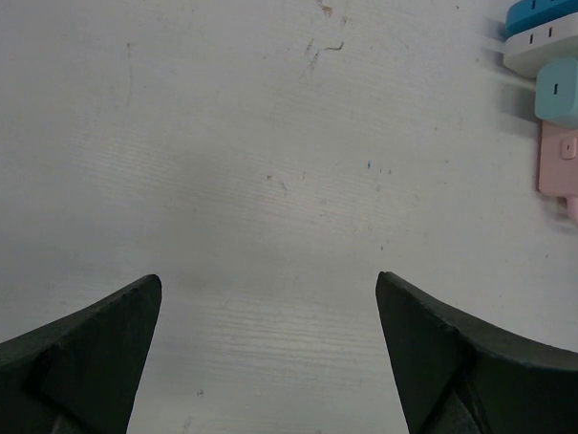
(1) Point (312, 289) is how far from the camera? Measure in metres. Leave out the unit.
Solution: 0.269
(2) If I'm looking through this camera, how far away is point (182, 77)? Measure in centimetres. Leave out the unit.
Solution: 24.5
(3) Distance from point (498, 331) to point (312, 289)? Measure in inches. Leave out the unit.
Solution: 7.4
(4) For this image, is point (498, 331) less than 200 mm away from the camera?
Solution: Yes
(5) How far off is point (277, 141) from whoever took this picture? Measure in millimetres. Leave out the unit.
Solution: 262
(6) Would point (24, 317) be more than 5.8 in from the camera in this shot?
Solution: Yes
